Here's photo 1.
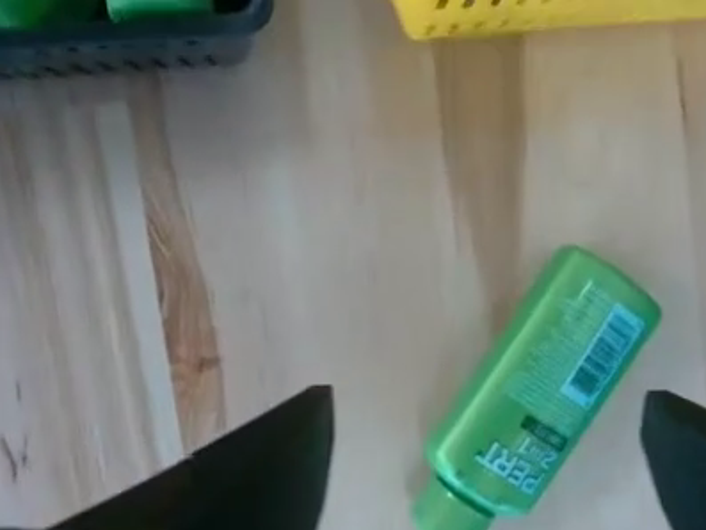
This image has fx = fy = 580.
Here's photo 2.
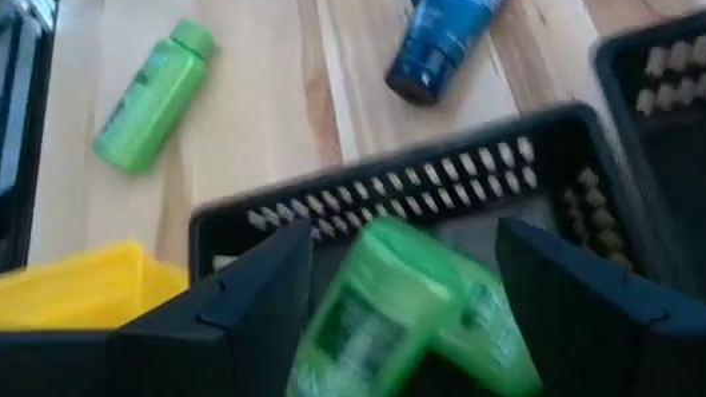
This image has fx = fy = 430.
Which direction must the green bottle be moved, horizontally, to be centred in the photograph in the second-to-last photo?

left

